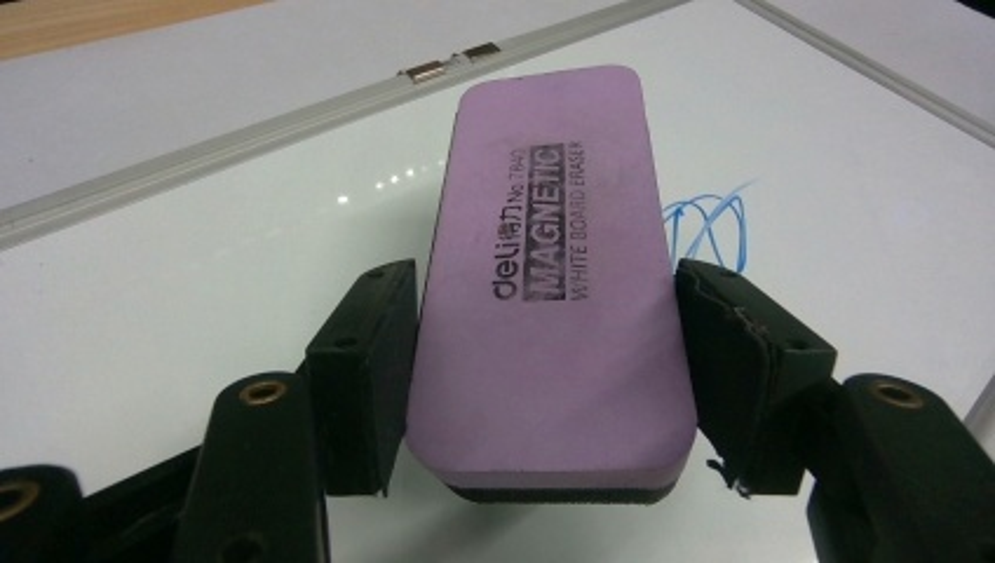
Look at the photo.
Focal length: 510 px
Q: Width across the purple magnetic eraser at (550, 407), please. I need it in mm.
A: 46 millimeters, roughly.
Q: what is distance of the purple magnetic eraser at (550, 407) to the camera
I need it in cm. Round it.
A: About 8 centimeters from the camera.
